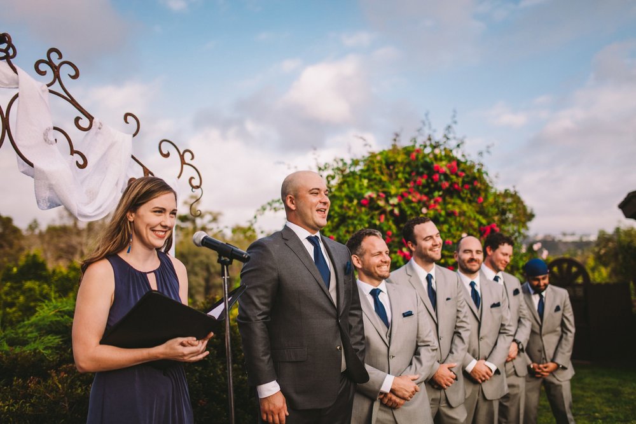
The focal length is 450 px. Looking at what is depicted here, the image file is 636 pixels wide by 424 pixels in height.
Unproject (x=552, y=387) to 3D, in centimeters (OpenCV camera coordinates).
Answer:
(270, 202, 522)

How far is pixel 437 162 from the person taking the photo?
6137mm

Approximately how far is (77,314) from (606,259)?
22.2 meters

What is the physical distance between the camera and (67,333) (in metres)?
5.03

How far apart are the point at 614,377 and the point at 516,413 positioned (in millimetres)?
5778

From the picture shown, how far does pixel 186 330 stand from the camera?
226 centimetres

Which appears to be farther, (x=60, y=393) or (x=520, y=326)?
(x=520, y=326)

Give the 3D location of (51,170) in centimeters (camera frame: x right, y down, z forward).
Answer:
(-212, -33, 360)

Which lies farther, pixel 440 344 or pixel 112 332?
pixel 440 344

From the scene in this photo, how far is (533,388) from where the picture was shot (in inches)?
207

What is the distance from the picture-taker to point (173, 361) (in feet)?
8.05

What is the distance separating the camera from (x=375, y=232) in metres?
3.89

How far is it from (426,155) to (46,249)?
3313cm

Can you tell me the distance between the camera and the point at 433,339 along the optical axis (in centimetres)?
377

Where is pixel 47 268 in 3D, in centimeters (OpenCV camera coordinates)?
(-597, 126, 999)

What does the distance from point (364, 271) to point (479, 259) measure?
1.59 metres

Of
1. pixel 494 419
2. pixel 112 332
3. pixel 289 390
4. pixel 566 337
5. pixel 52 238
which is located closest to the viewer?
pixel 112 332

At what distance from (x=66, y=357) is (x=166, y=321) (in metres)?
3.05

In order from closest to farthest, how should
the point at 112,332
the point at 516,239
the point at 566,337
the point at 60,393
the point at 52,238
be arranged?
the point at 112,332 < the point at 60,393 < the point at 566,337 < the point at 516,239 < the point at 52,238

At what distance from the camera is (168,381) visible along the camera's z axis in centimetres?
241

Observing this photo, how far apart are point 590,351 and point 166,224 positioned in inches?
453

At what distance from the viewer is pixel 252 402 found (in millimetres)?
4801

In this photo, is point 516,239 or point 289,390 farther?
point 516,239
